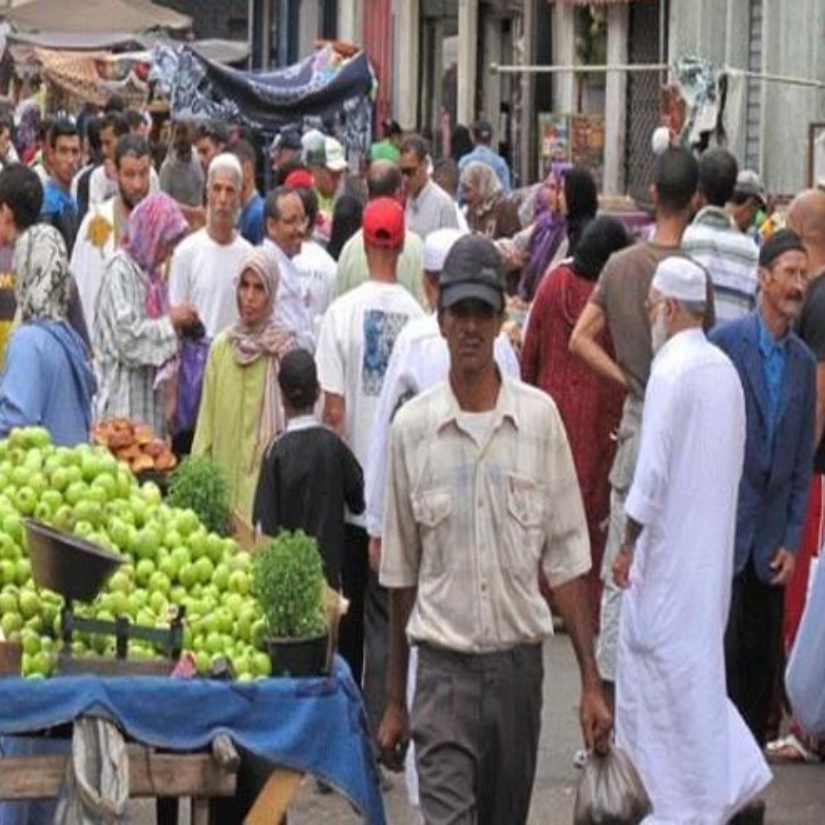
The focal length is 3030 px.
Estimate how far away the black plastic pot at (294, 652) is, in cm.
775.8
